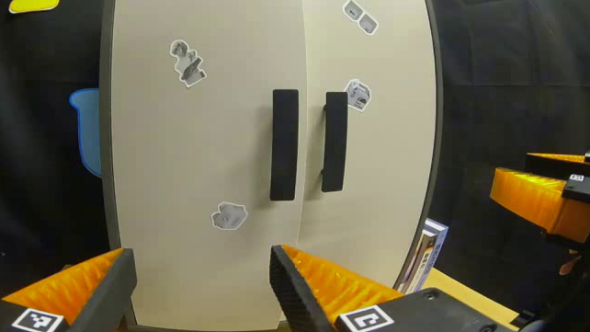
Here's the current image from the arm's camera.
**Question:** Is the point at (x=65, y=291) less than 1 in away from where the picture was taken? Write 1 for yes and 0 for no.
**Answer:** 0

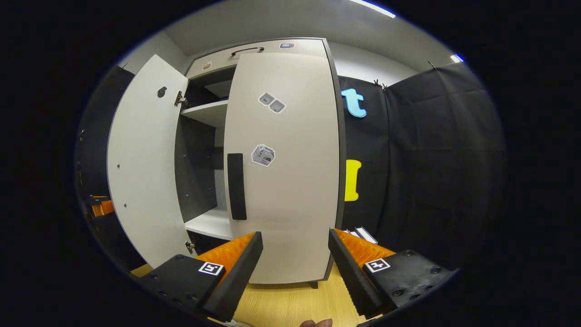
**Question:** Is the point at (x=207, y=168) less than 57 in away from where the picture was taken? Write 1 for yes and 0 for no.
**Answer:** 1

